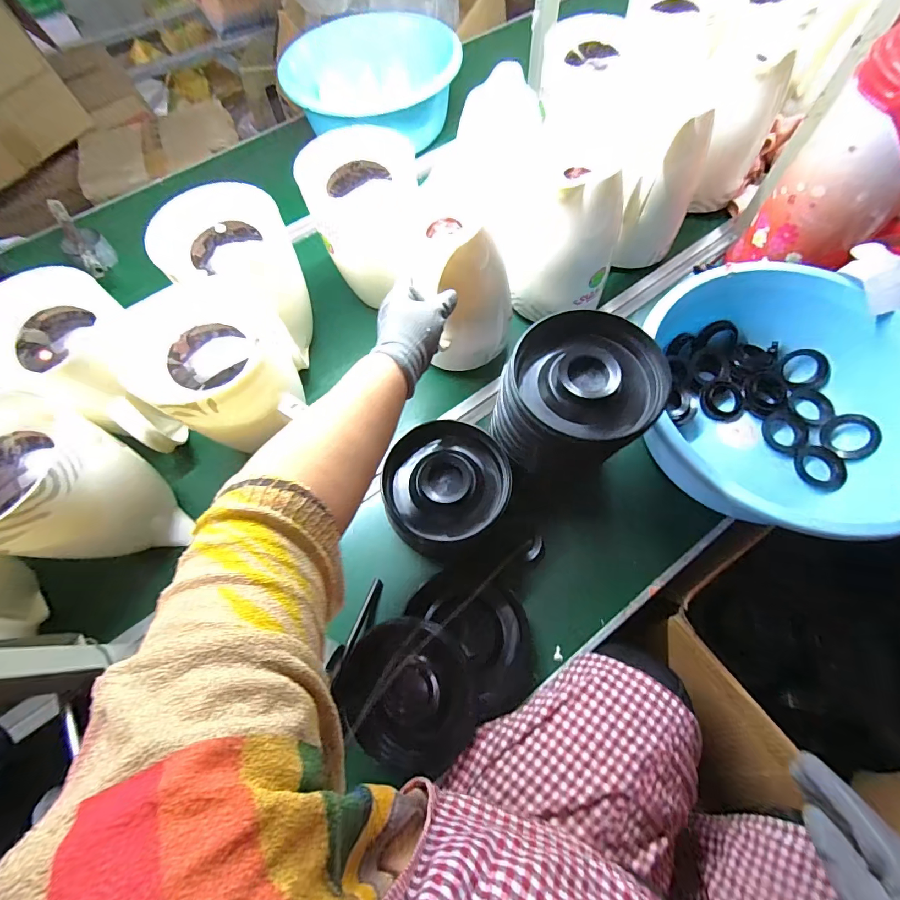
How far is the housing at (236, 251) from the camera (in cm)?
59.3
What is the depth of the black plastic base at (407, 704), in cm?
46.3
